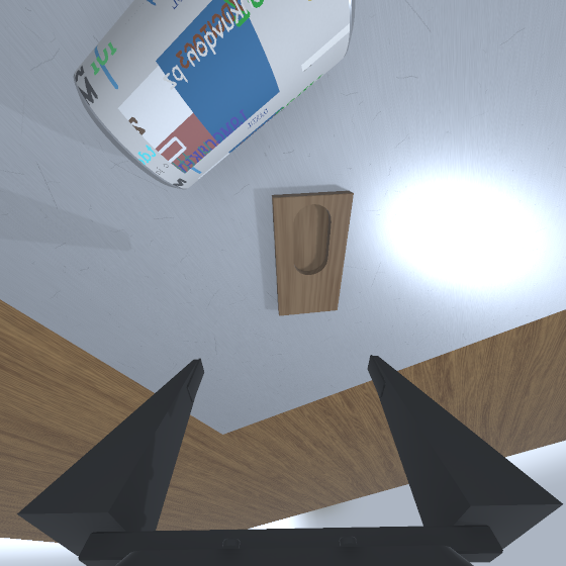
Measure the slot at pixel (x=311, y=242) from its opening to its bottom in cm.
0.8cm
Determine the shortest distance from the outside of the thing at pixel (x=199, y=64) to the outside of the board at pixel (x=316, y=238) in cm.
4.5cm
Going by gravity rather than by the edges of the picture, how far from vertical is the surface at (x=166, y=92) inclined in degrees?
88°
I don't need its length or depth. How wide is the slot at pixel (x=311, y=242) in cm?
3.3cm
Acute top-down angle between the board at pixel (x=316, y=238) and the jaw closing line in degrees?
89°
